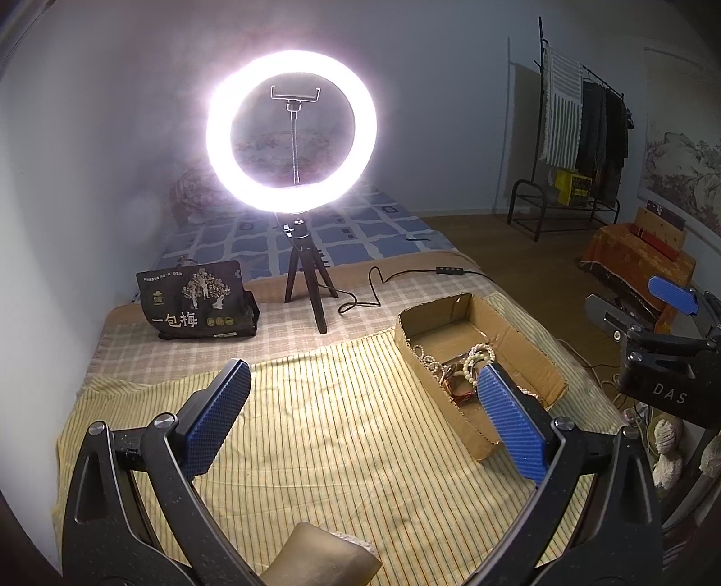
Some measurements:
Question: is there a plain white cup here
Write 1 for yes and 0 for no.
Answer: 0

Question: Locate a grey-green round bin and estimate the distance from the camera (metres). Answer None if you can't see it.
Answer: None

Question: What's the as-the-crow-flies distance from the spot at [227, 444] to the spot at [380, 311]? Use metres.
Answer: 0.371 metres

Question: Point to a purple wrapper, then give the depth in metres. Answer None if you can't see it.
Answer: None

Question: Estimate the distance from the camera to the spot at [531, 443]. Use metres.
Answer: 0.064 metres

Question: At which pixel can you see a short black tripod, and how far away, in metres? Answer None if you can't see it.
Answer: [302, 234], 0.466 metres

